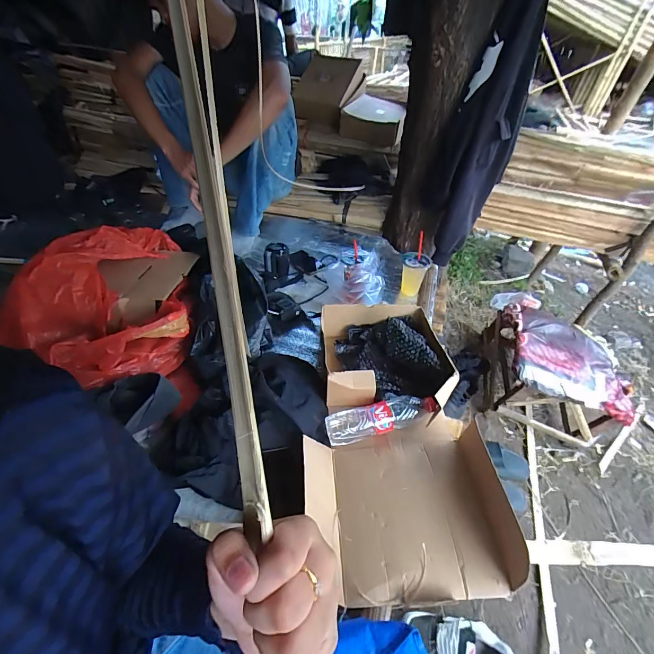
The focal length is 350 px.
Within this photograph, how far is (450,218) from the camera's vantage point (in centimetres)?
114.5

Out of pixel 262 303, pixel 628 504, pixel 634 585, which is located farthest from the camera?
pixel 628 504

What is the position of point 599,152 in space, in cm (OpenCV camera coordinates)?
(108.4, -69.4, 137.3)

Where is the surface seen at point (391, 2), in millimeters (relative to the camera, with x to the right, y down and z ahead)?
(205, -1033, 1099)

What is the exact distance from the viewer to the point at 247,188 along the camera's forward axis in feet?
3.599

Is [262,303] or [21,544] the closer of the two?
[21,544]

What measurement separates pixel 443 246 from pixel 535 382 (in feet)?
1.880

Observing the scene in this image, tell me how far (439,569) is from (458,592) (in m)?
0.035

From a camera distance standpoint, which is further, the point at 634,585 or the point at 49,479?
the point at 634,585

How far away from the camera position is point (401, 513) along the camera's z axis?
565 mm

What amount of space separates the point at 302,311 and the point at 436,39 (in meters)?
0.766

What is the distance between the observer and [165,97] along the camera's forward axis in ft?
3.429

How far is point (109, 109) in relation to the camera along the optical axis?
1.615m

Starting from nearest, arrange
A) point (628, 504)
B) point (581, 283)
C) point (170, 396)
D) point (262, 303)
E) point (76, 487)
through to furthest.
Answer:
1. point (76, 487)
2. point (170, 396)
3. point (262, 303)
4. point (628, 504)
5. point (581, 283)

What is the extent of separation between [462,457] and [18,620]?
589mm

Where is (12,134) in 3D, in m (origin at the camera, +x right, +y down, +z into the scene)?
(-1.049, -0.644, 1.154)

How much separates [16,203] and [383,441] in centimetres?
151.5

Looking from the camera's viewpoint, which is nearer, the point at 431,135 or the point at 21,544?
the point at 21,544

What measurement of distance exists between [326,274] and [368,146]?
0.675 meters

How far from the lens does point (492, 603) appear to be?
3.233 ft

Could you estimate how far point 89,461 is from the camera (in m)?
0.218

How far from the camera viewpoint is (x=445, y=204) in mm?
1147

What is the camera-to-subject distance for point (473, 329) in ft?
5.569
